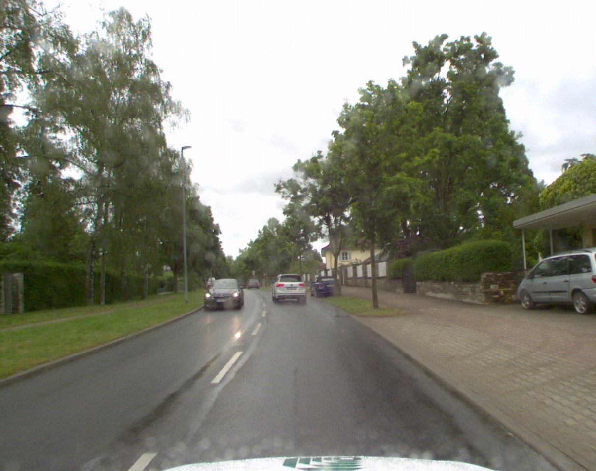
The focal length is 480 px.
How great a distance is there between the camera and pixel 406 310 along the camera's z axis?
16720 millimetres

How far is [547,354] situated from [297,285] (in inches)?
758

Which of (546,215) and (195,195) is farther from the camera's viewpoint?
(195,195)

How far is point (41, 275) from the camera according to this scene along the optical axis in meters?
26.1

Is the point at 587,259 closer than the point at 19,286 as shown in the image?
Yes

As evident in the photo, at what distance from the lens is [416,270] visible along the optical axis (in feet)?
88.6

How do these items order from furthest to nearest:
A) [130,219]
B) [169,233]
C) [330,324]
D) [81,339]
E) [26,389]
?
1. [169,233]
2. [130,219]
3. [330,324]
4. [81,339]
5. [26,389]

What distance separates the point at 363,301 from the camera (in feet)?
73.5

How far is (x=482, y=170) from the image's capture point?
32.1m

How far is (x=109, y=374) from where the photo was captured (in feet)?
25.2

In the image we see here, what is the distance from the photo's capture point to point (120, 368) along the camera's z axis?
8288 millimetres

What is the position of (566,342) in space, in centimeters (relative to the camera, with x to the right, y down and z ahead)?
(476, 186, 815)

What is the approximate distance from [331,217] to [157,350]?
779 inches

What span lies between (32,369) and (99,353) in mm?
2159

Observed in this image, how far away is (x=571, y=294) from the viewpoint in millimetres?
13107

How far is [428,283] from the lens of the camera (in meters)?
25.6

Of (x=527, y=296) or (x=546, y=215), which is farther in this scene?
(x=546, y=215)

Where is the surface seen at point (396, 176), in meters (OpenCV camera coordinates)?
(3.50, -2.02, 16.90)

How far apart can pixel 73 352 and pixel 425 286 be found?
20.3 m

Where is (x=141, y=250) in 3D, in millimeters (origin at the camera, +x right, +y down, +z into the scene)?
(-13577, 1369, 42353)

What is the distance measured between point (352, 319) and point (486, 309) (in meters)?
4.39

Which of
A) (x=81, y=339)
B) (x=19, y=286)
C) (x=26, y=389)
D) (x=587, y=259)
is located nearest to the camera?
(x=26, y=389)

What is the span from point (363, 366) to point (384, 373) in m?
0.74
